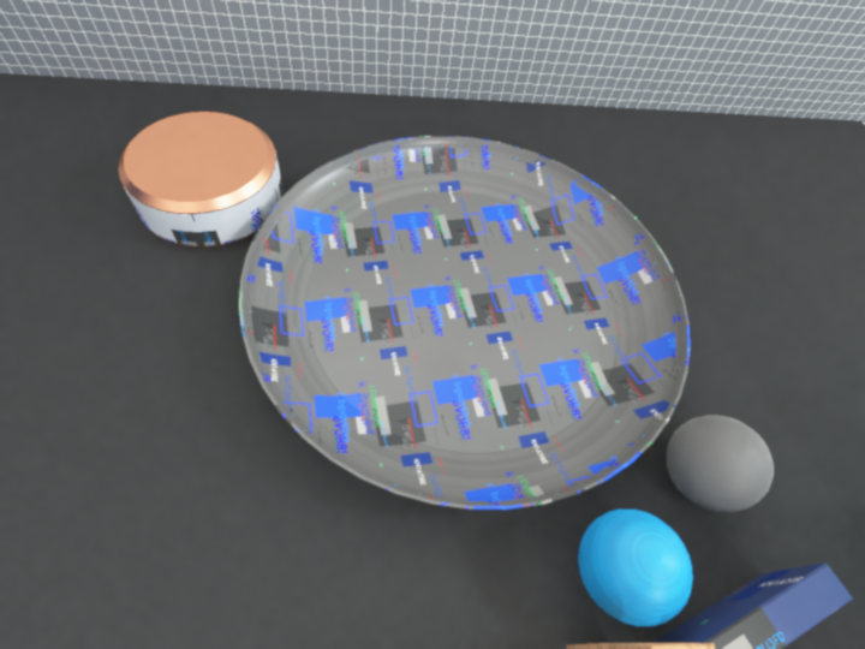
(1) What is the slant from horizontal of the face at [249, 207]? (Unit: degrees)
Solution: 90 deg.
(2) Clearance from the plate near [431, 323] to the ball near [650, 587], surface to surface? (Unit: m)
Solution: 0.012 metres.
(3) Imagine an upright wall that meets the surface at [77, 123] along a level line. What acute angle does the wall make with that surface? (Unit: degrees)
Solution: 90 deg.
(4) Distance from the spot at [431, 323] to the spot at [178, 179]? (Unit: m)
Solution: 0.159 metres.
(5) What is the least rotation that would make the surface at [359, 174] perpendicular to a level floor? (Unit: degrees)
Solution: 56 deg.
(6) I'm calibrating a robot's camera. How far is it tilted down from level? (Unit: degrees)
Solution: 57 deg.
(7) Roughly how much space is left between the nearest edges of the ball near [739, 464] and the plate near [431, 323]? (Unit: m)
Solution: 0.006 metres.
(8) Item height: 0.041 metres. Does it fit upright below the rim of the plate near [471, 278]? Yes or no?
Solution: No.
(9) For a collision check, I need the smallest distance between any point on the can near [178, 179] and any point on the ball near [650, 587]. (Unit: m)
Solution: 0.238 metres.
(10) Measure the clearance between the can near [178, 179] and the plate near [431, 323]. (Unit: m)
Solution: 0.009 metres.
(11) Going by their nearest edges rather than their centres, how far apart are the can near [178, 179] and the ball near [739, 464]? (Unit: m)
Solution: 0.251 metres.
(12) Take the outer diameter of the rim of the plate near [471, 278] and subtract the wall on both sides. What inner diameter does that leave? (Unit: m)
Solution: 0.237 metres.
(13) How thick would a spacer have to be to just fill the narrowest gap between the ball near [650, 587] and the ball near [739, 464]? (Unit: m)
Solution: 0.024 metres.
